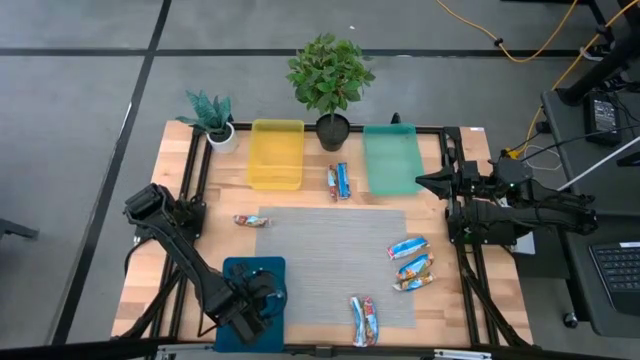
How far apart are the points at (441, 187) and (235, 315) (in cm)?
54.4
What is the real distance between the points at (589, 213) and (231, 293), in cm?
86.1
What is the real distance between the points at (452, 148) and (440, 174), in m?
0.08
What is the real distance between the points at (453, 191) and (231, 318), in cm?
57.3
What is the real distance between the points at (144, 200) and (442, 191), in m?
0.67
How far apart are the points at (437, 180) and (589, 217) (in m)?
0.40
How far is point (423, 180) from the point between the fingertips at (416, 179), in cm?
1.7
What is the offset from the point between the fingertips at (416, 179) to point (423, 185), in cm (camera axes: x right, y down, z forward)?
1.7, 1.5, -0.1
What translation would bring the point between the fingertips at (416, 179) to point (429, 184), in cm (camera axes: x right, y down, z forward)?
2.7, 1.2, -1.6
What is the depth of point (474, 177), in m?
0.70
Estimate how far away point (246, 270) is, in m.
0.81
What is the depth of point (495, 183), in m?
0.72
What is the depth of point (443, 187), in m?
0.75
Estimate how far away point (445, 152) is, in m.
0.82
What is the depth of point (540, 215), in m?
0.87
